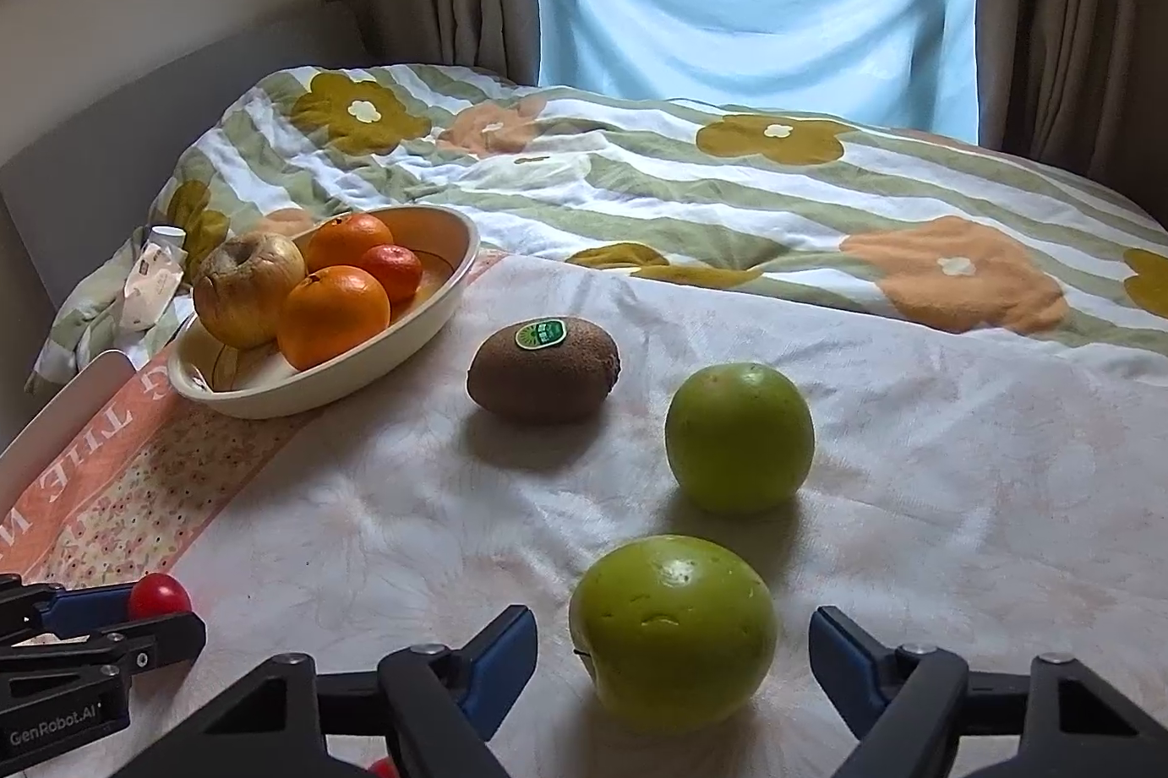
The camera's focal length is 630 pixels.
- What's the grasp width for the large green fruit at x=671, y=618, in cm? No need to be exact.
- ~5 cm.
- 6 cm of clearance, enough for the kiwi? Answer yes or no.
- Yes.
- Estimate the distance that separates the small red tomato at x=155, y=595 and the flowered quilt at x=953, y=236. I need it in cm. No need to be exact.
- ~87 cm.
